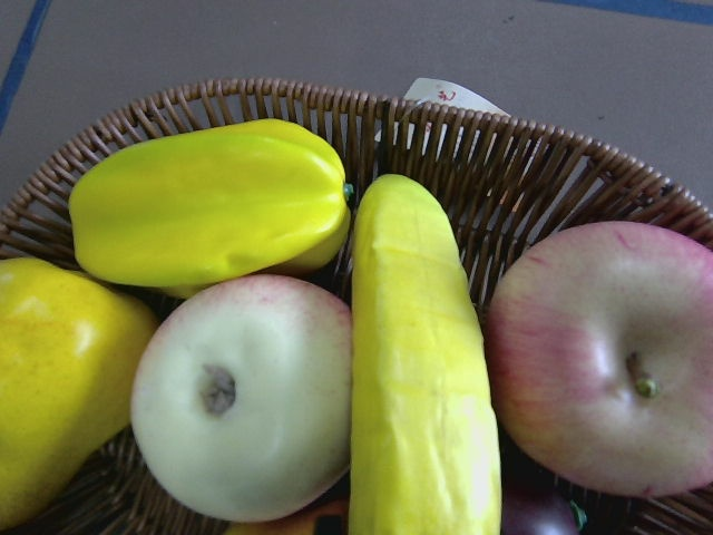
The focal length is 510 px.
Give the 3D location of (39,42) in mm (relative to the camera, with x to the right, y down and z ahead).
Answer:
(-168, -117, 270)

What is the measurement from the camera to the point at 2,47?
272mm

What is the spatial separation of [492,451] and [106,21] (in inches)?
10.97

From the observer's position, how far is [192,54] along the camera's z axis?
0.260 meters

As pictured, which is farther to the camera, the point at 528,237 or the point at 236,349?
the point at 528,237

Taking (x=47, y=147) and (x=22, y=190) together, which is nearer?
(x=22, y=190)

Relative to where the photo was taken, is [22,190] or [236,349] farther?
[22,190]

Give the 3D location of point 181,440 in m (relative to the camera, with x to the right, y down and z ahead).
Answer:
(-0.050, 0.049, 0.145)

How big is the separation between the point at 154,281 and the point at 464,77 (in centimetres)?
16.7

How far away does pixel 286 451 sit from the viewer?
0.463 feet

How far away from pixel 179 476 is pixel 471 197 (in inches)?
5.74

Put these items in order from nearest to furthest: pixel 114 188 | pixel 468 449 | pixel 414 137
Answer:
1. pixel 468 449
2. pixel 114 188
3. pixel 414 137

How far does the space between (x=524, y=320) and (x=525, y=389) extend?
0.75 inches

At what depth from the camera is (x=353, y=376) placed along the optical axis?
0.137 meters

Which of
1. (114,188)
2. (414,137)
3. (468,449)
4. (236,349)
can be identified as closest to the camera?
(468,449)

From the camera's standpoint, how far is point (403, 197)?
15.9 cm

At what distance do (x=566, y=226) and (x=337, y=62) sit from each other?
0.436 ft

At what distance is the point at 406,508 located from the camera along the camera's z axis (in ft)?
0.363

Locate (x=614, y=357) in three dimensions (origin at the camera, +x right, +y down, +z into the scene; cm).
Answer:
(6.8, 2.4, 13.7)

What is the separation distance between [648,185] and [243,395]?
15.5 centimetres

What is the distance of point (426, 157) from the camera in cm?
20.4

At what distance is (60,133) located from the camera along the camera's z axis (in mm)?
259

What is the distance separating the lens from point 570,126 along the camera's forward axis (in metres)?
0.233
